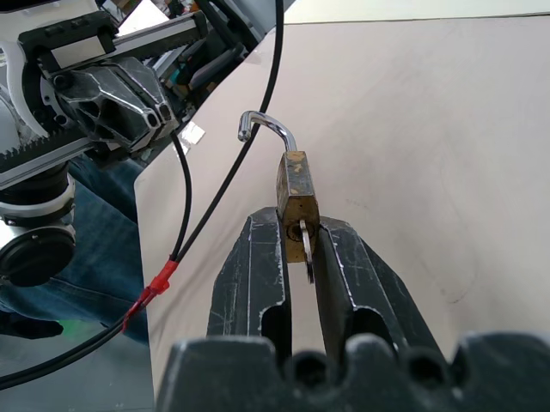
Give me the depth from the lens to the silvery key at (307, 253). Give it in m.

0.09 m

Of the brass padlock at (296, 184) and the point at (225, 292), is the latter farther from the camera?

no

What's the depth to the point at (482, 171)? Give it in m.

0.20 m

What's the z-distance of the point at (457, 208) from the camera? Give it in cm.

20 cm

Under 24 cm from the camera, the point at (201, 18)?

yes

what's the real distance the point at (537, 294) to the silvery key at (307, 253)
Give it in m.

0.13 m

